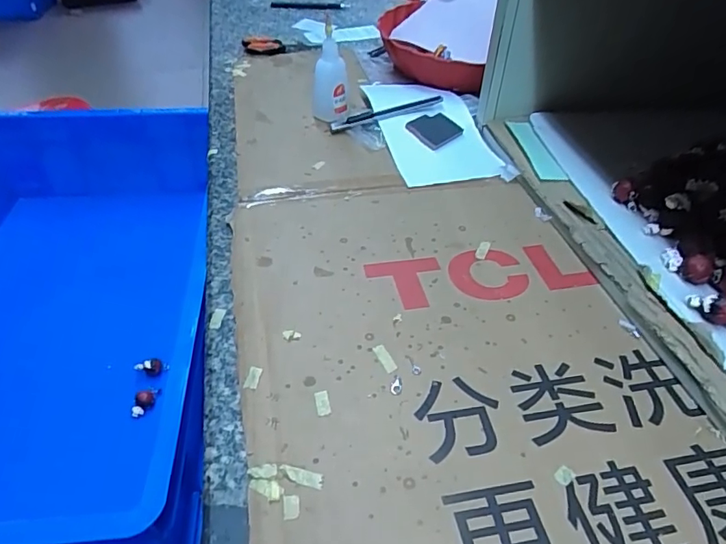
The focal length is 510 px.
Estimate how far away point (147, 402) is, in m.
0.56
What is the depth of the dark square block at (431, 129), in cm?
52.0
